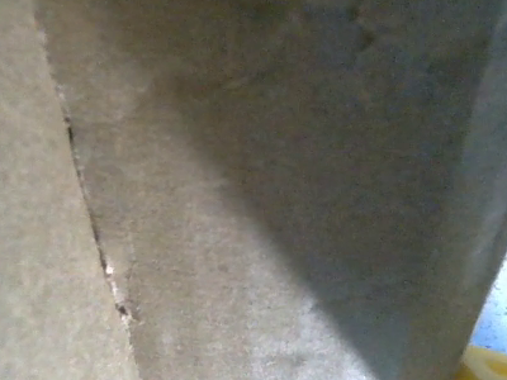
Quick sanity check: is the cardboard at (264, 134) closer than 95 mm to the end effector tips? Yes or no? Yes.
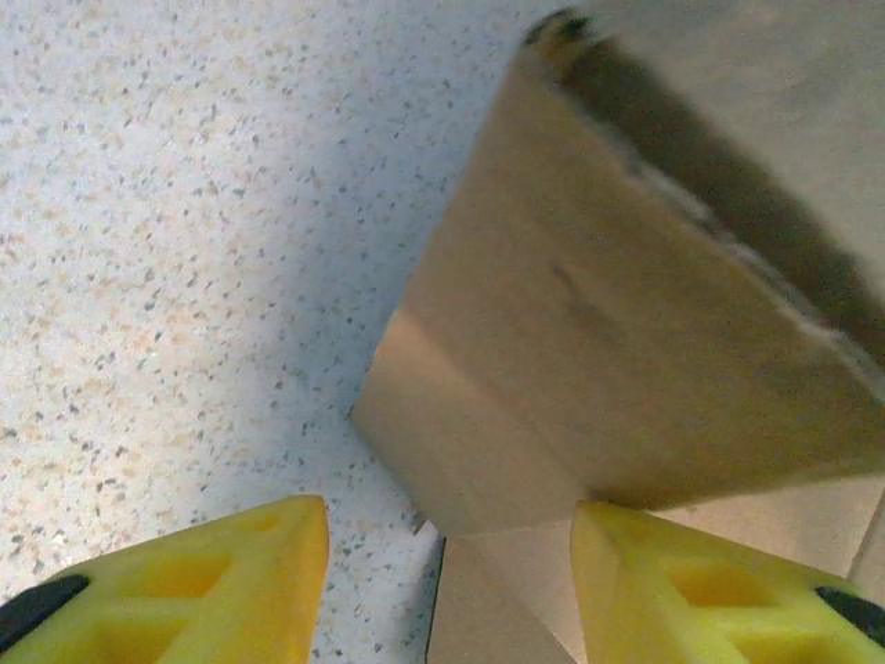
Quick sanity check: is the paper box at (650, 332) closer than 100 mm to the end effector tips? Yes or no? Yes.
